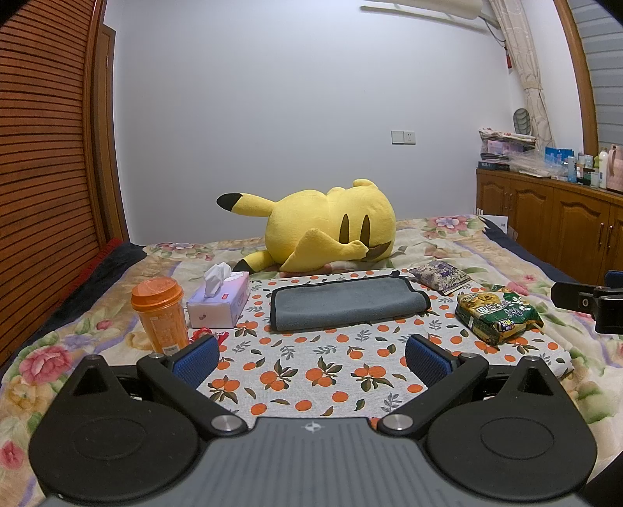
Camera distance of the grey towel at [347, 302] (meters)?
About 0.582 m from the camera.
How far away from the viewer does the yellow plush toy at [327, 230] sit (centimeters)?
Roughly 80.6 cm.
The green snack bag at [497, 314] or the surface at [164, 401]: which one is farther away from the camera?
That would be the green snack bag at [497, 314].
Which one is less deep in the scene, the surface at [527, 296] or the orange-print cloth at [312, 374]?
I'd say the orange-print cloth at [312, 374].
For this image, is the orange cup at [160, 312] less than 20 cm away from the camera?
no
